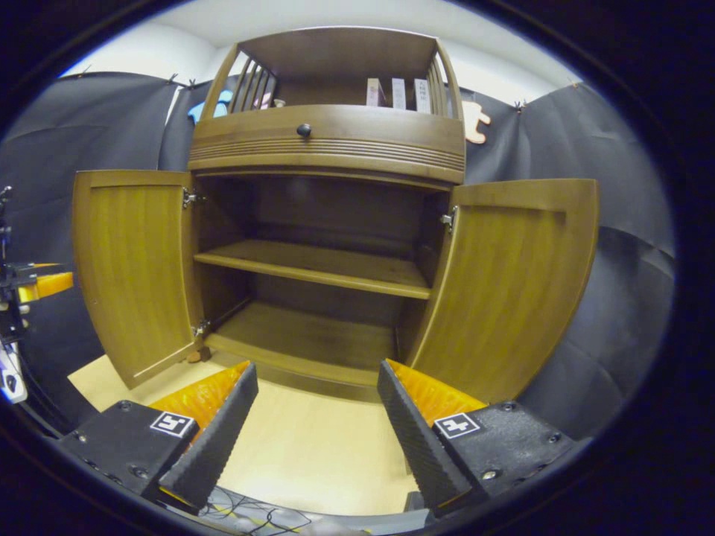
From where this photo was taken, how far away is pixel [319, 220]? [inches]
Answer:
29.2 inches
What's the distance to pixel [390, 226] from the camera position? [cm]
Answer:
74.3 centimeters
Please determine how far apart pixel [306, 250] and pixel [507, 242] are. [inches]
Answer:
19.9 inches
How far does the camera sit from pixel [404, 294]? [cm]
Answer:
43.9 centimeters
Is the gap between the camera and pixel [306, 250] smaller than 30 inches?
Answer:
yes
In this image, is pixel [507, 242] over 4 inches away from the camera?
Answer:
yes
